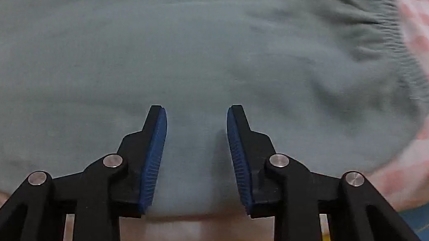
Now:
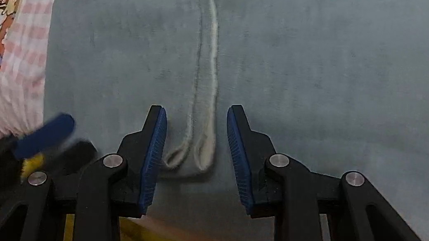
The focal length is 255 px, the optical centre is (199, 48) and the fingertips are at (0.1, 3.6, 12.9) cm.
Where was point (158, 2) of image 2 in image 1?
out of view
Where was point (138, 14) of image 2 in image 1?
out of view
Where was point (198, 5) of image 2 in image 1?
[14, 12]
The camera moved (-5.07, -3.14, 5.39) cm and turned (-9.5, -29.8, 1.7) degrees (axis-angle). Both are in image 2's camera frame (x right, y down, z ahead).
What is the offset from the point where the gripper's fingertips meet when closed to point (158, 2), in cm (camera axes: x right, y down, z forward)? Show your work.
In image 1: out of view, so can't triangulate
Depth by eye ≈ 17.4 cm
Right of the camera = (x - centre x) * depth / focal length = (158 - 199) * 17.4 / 255 = -2.8 cm
Down from the camera = (y - centre y) * depth / focal length = (2 - 48) * 17.4 / 255 = -3.1 cm
Offset = (right, down, depth) - fingertips = (-2.8, -3.1, 17.4) - (0.1, 3.6, 12.9) = (-2.9, -6.7, 4.5) cm
Would the fingertips close on that exact spot? no
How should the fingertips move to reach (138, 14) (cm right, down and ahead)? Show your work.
In image 1: out of view, so can't triangulate
Depth by eye ≈ 17.7 cm
Right of the camera ≈ -4.4 cm
Down from the camera ≈ -2.4 cm
Offset = (right, down, depth) - fingertips = (-4.4, -2.4, 17.7) - (0.1, 3.6, 12.9) = (-4.5, -6.0, 4.8) cm
Would the fingertips close on that exact spot? no
